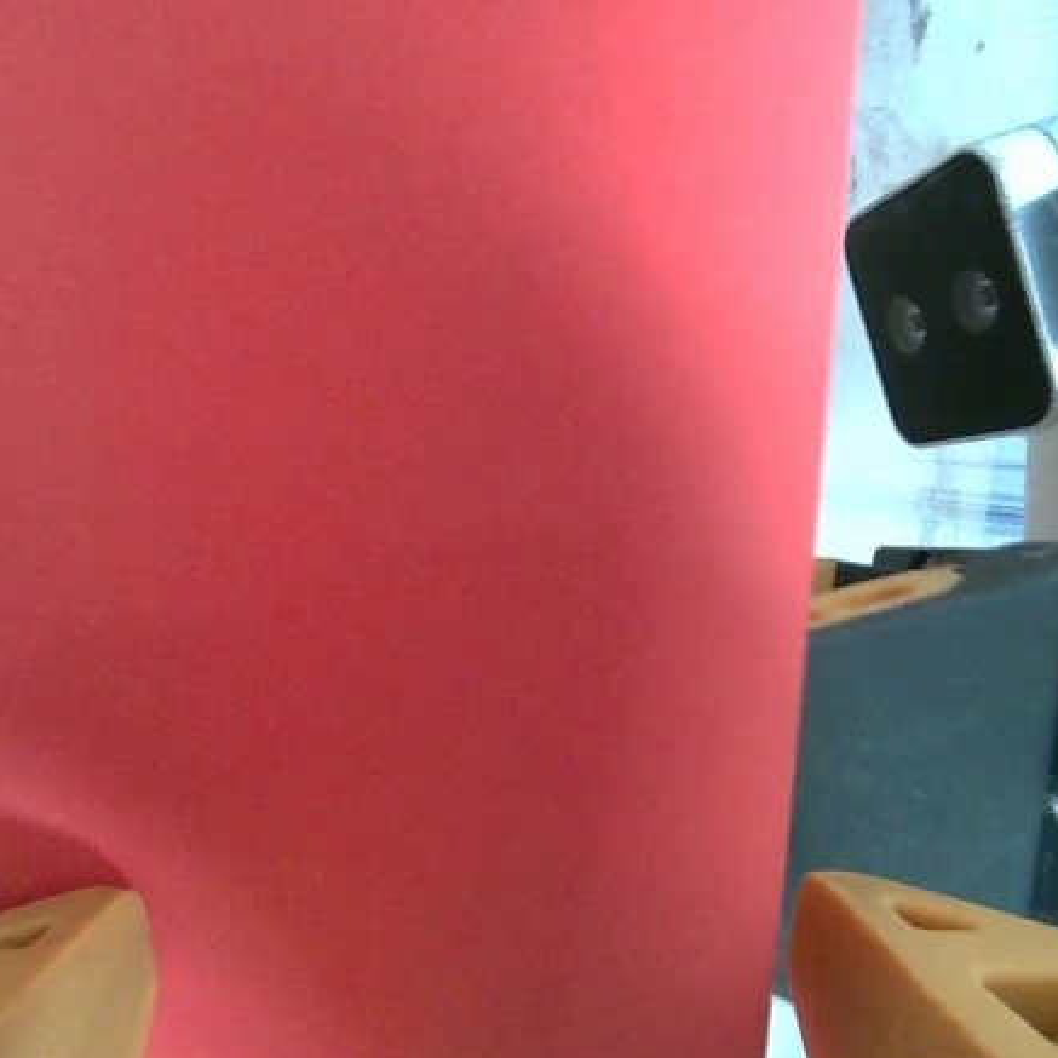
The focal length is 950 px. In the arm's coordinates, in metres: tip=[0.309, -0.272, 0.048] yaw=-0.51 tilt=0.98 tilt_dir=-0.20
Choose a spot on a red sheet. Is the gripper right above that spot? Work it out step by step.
Red sheet: at (255, 458)
Going straight down, the gripper lands at: (460, 919)
Error right in the image ≈ -0.011 m
Error up in the image ≈ 0.046 m
Image right, in the arm's axes = (cos(yaw), sin(yaw)) = (cos(-0.51), sin(-0.51)) = (0.873, -0.488)
Image up, in the arm's axes = (-sin(yaw), cos(yaw)) = (0.488, 0.873)
Move = error right × image right + error up × image up = -0.011 × (0.873, -0.488) + 0.046 × (0.488, 0.873) = (0.013, 0.046) m
Goal = tip + move = (0.309, -0.272) + (0.013, 0.046) = (0.322, -0.226) m
Length of the move = √(0.013² + 0.046²) = 0.048 m
Lined up (within 0.02 m)? 0.048 ≥ 0.02, so no
